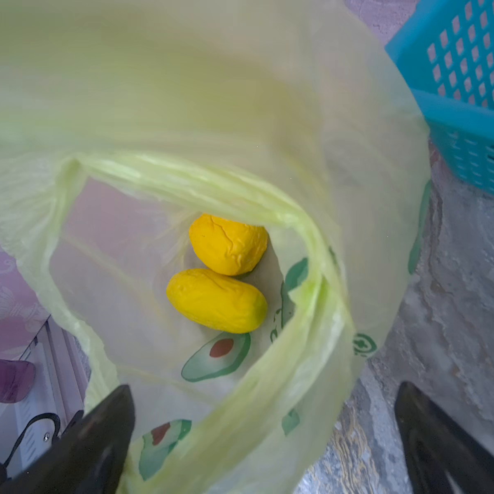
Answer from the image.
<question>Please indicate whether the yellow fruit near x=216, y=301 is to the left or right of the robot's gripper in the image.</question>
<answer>Left.</answer>
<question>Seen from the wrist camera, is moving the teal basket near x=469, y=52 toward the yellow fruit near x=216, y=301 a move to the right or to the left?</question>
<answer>Left.</answer>
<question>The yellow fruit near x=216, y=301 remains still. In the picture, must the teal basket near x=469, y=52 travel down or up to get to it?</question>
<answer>Down.</answer>
